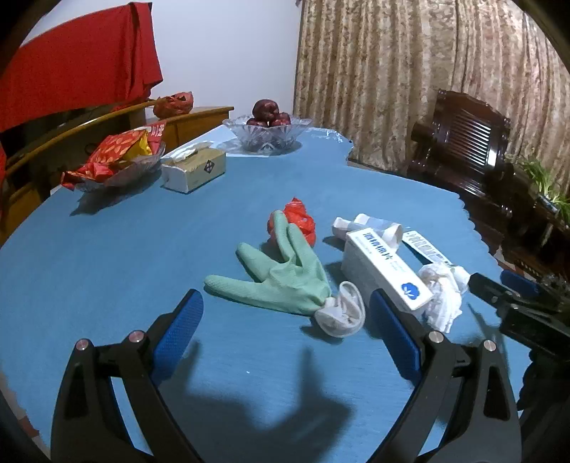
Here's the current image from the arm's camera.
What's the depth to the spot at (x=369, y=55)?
148.0 cm.

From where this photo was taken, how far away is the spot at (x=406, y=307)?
14.5 cm.

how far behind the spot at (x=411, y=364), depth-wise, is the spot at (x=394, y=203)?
32.0 cm.

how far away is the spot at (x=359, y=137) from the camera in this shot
202.5 cm.

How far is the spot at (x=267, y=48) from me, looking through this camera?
157.7 cm.

